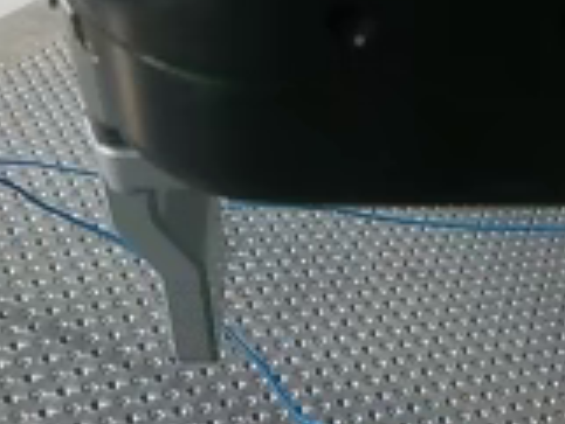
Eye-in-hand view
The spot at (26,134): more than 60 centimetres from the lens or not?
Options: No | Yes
Yes
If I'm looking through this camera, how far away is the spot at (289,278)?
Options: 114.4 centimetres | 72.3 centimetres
72.3 centimetres
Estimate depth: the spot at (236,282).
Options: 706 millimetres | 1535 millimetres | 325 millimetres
706 millimetres
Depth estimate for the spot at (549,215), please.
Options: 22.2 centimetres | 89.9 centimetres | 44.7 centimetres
89.9 centimetres
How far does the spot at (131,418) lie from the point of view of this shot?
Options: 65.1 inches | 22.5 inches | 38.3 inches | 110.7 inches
22.5 inches
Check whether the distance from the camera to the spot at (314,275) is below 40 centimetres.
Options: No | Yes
No
